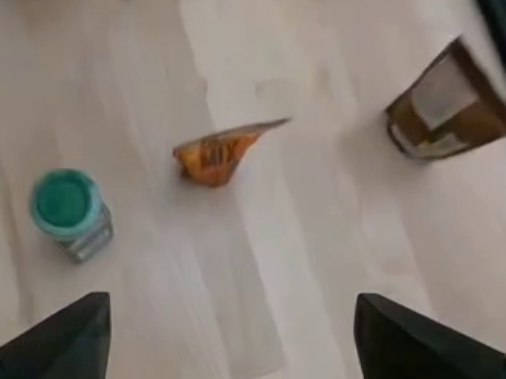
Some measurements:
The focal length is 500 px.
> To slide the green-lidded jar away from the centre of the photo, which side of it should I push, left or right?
right
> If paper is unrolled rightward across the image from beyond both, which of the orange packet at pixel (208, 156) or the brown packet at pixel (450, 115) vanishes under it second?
the brown packet
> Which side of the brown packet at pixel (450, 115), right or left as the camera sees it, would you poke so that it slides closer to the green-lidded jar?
right
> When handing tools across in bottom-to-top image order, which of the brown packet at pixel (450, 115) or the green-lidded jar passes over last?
the brown packet
